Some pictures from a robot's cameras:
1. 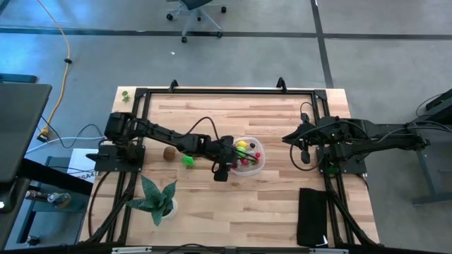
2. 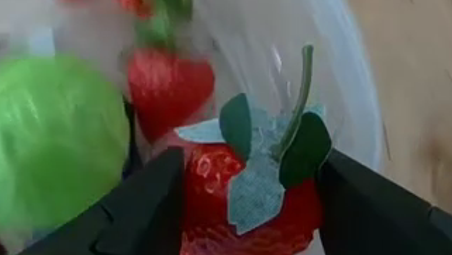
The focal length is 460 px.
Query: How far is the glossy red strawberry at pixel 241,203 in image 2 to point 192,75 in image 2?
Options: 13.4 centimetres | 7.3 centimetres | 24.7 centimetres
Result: 7.3 centimetres
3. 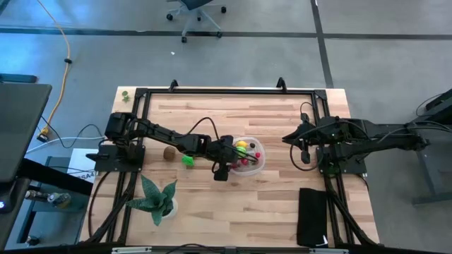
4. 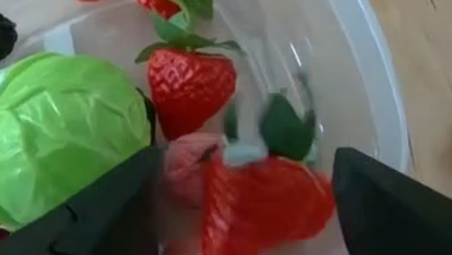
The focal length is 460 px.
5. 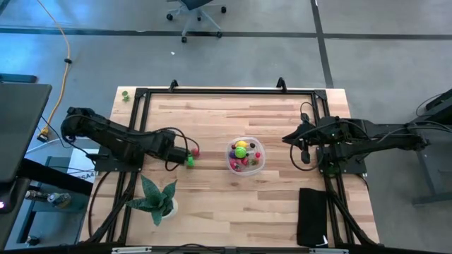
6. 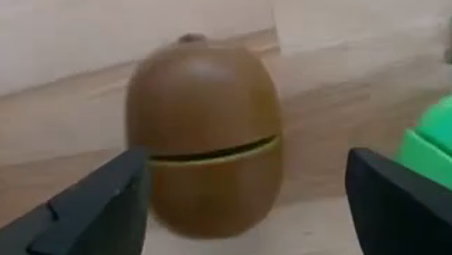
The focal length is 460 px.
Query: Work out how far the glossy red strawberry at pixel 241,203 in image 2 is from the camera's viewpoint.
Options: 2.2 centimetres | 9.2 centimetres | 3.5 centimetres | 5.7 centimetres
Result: 9.2 centimetres
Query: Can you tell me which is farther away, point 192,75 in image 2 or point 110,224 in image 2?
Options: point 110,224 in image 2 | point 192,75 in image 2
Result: point 192,75 in image 2
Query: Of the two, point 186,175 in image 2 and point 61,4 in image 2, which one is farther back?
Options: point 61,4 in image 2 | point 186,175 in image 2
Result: point 61,4 in image 2
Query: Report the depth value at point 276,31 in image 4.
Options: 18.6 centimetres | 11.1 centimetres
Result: 18.6 centimetres
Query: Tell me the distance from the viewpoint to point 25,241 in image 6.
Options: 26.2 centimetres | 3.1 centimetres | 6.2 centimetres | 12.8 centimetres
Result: 6.2 centimetres
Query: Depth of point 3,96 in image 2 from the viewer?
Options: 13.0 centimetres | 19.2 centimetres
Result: 13.0 centimetres
